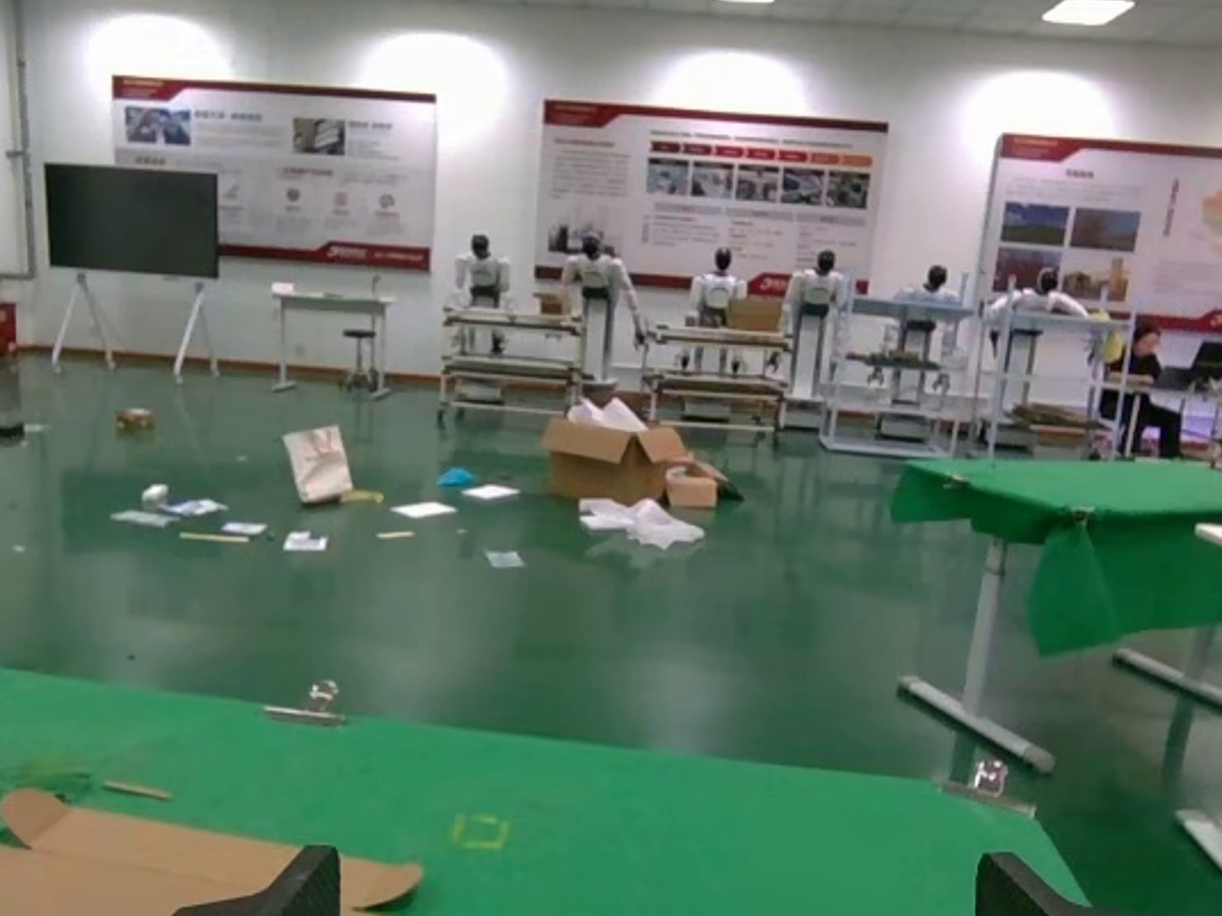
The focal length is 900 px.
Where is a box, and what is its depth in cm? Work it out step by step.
Pixel: (597, 462)
Edge pixels: (552, 457), (666, 467)
Span in pixels = √((666 - 552)² + (467 - 457)²) = 114 px
True span ≈ 58.4 cm
Distance from the camera = focal length · true span / span in pixels = 900 · 58.4 / 114 = 461.1 cm
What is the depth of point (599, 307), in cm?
695.7
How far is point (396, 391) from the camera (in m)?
7.422
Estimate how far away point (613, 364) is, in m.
7.052
